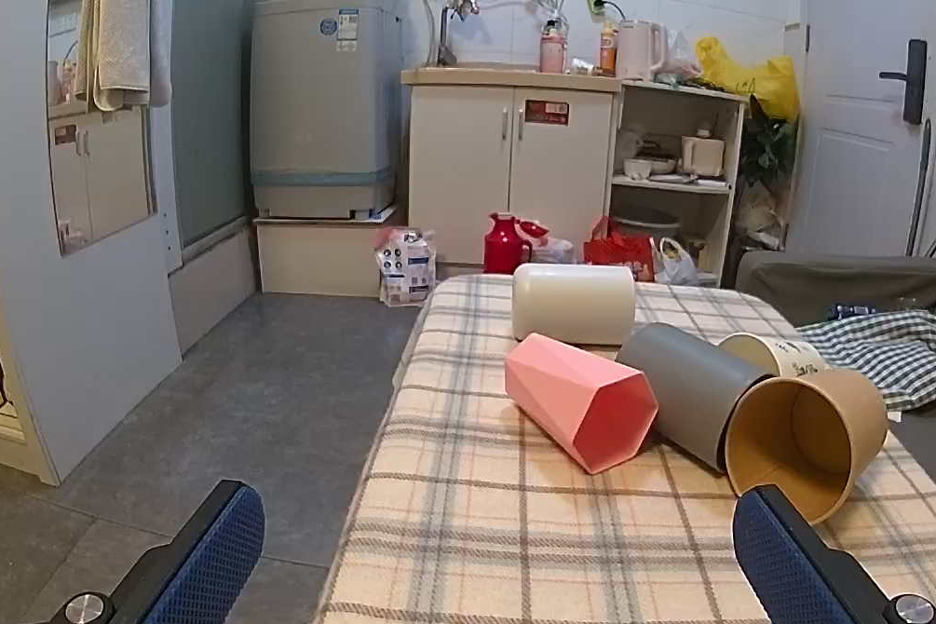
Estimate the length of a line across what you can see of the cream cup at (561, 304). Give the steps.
Actual size ≈ 10.5 cm
Endpoints: (512, 302), (635, 308)
Size in pixels = √((635 − 512)² + (308 − 302)²) = 123 px
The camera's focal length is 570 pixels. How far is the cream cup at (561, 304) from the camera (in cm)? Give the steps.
Depth = focal length × actual size / size in pixels = 570 × 10.5 / 123 = 48.7 cm
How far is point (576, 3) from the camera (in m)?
2.031
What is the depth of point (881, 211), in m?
1.429
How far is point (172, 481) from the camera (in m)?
1.007
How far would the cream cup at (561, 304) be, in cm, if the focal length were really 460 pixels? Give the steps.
Depth = focal length × actual size / size in pixels = 460 × 10.5 / 123 = 39.3 cm
